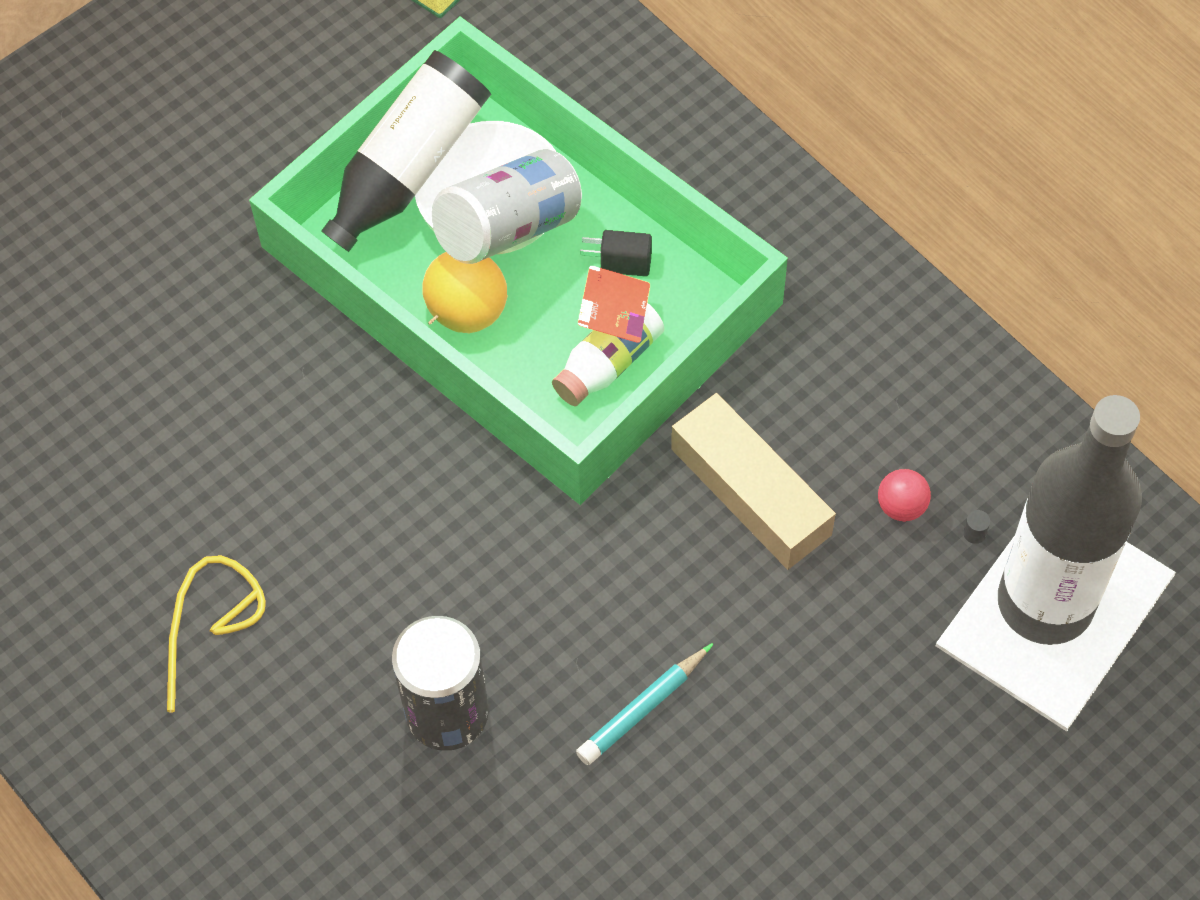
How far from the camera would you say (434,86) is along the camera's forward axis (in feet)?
6.503

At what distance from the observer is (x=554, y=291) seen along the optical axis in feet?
6.680

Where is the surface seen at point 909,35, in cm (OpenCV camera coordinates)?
(41.6, -55.7, 315.1)

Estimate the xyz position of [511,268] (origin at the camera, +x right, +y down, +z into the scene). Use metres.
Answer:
(-0.077, -0.158, 2.048)

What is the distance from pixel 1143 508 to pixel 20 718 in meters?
0.927

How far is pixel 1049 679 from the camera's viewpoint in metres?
1.782

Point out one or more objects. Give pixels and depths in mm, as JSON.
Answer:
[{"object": "cylinder", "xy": [976, 526], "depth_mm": 1903}]

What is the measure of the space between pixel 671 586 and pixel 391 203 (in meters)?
0.405

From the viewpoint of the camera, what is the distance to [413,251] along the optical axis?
80.99 inches

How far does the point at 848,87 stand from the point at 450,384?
130.9 cm

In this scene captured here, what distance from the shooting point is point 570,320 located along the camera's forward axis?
2.022 m

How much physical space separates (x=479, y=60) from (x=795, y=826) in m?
0.743

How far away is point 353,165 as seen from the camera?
199.0 centimetres

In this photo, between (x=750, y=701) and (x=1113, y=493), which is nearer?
(x=1113, y=493)

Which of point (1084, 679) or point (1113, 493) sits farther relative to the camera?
point (1084, 679)

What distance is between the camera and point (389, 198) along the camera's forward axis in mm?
1986

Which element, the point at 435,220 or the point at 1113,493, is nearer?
the point at 1113,493

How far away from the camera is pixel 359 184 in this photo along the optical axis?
1.983m
